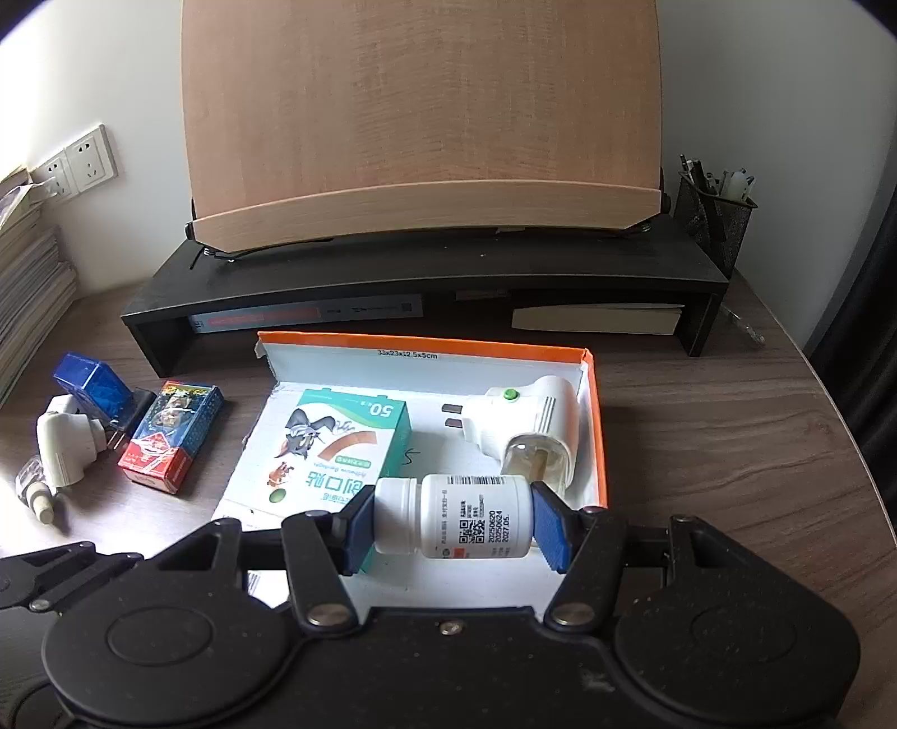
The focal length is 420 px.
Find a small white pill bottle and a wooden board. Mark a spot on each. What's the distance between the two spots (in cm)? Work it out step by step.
Small white pill bottle: pixel (440, 517), depth ≈ 12.5 cm
Wooden board: pixel (306, 97), depth ≈ 24.3 cm
Difference in the image plane ≈ 28.1 cm
Depth difference = 24.3 − 12.5 = 11.8 cm
Distance = √(difference in the image plane² + depth difference²) = √(28.1² + 11.8²) = 30.5 cm
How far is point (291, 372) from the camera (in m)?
0.30
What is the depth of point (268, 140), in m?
0.26
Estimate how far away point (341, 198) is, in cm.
27.7
